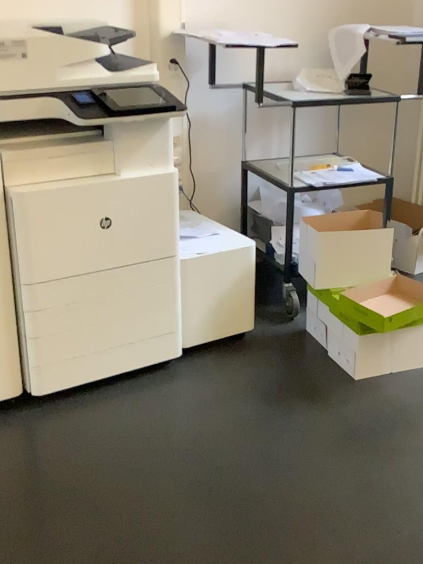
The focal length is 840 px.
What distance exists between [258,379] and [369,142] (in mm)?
1965

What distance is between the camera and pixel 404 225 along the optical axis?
4.16 meters

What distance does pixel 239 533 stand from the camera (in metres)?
2.25

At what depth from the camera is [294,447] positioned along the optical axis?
8.68 ft

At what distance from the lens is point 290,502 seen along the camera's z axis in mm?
2376

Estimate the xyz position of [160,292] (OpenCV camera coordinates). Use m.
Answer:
(-0.18, 0.04, 2.98)

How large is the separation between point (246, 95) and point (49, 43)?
3.96 ft

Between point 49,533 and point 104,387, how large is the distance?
2.61 ft

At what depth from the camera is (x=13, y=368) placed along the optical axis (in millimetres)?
2809

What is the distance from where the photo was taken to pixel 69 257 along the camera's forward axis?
2.75 meters

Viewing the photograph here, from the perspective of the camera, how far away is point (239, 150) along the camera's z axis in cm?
389

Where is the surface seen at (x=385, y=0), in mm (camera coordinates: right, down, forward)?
(875, -1417, 4176)

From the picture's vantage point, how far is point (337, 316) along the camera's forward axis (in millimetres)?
3084

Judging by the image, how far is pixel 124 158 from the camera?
2.83 m

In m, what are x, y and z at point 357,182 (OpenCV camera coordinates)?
(0.61, -0.42, 3.48)
